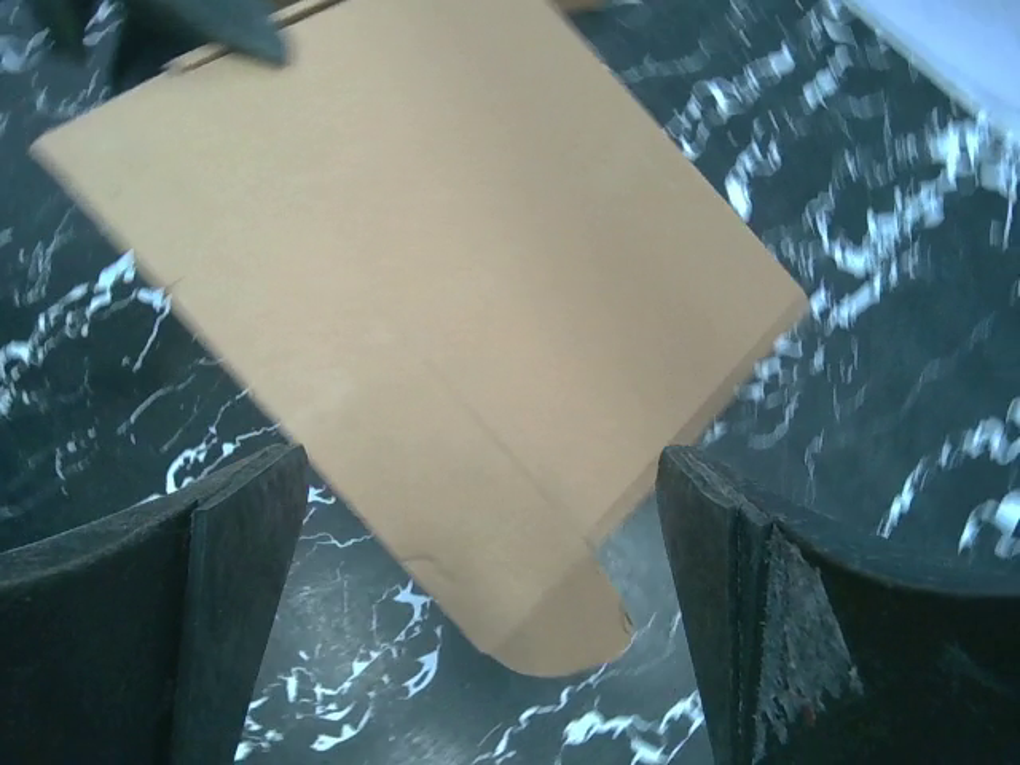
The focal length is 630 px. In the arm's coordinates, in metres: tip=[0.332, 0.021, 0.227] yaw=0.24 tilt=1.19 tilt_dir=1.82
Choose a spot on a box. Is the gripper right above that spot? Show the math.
Box: at (431, 231)
Where the gripper would land: (487, 509)
Offset right in the image ≈ -0.024 m
Offset up in the image ≈ 0.114 m
Image right, in the arm's axes = (cos(yaw), sin(yaw)) = (cos(0.24), sin(0.24)) = (0.971, 0.238)
Image up, in the arm's axes = (-sin(yaw), cos(yaw)) = (-0.238, 0.971)
Move = offset right × image right + offset up × image up = -0.024 × (0.971, 0.238) + 0.114 × (-0.238, 0.971) = (-0.050, 0.105) m
Goal = tip + move = (0.332, 0.021) + (-0.050, 0.105) = (0.282, 0.126) m
Length of the move = √((-0.050)² + 0.105²) = 0.116 m
Lined up (within 0.02 m)? 0.116 ≥ 0.02, so no
